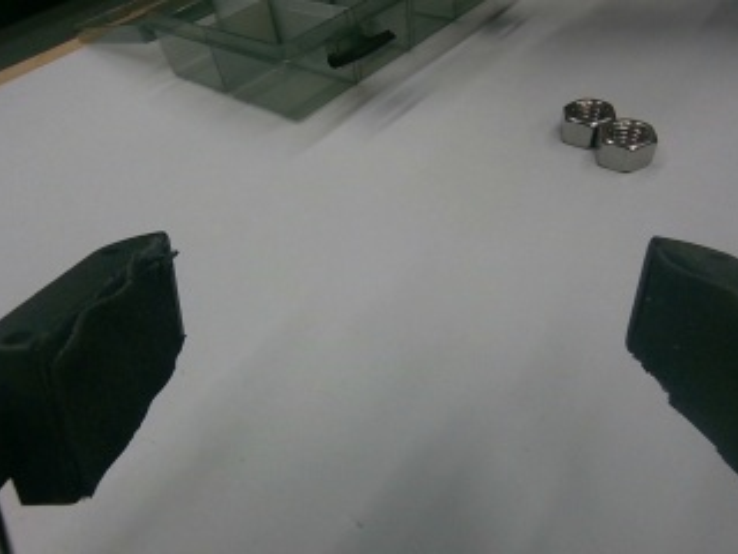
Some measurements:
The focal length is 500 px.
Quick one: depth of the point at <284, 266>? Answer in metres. 0.195 metres
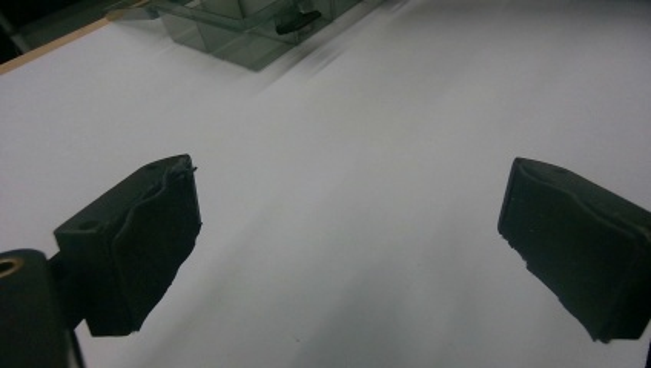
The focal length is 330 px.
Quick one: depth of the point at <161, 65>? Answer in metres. 0.296 metres
